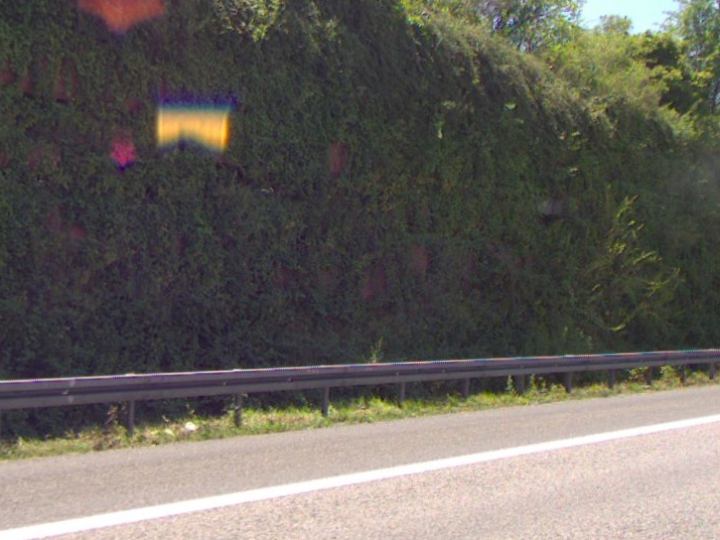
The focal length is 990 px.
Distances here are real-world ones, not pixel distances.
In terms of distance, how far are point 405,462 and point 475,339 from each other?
1339 centimetres

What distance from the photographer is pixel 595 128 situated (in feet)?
102

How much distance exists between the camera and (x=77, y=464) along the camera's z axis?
9.39 meters

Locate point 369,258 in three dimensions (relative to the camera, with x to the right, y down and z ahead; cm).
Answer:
(13, -21, 2088)

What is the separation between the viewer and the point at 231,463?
9.86 meters

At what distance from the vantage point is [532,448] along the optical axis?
12.3 meters

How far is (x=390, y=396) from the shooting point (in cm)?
1871

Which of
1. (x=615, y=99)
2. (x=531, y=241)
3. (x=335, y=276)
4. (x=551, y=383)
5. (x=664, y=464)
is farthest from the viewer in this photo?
(x=615, y=99)

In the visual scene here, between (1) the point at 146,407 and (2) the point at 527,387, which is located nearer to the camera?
(1) the point at 146,407

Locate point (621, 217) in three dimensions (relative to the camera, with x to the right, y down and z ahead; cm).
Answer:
(699, -136, 3017)

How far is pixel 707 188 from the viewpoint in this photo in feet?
123

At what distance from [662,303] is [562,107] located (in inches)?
264

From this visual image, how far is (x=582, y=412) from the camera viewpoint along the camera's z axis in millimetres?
16674

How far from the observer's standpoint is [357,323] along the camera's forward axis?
66.1 ft

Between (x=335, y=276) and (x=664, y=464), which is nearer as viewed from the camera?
(x=664, y=464)

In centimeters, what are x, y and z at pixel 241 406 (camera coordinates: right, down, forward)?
(-161, 181, 1357)

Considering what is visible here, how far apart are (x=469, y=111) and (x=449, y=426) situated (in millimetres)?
12926

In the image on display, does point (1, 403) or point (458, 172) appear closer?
point (1, 403)

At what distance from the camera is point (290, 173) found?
19.6 m

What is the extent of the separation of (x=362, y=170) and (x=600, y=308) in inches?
343

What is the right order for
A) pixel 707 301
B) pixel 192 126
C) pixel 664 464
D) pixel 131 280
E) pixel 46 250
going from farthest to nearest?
pixel 707 301 → pixel 192 126 → pixel 131 280 → pixel 46 250 → pixel 664 464

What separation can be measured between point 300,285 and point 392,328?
2.61 meters

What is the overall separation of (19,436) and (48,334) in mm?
2129
